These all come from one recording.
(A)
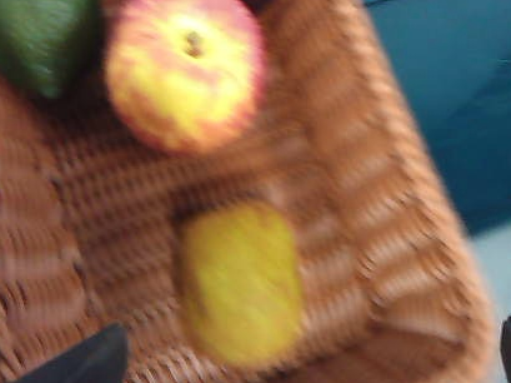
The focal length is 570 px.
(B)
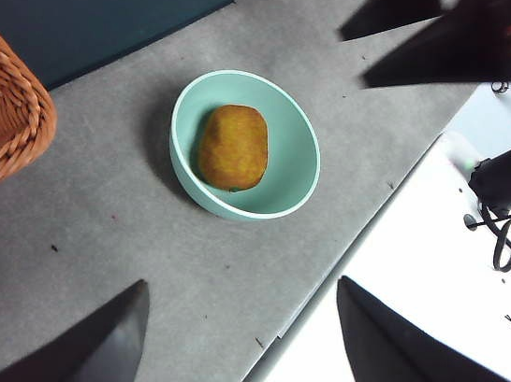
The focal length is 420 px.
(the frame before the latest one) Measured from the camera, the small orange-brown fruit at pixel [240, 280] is 23.4 cm away.
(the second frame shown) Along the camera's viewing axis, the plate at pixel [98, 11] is 35.0 cm out.
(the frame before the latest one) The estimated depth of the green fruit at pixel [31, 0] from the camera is 25.2 cm.
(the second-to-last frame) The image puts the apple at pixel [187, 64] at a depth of 23.6 cm.
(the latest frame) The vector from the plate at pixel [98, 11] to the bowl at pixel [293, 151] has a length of 19.9 cm.
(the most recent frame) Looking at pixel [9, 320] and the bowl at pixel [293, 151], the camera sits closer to pixel [9, 320].
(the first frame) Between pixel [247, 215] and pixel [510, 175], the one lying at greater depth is pixel [510, 175].
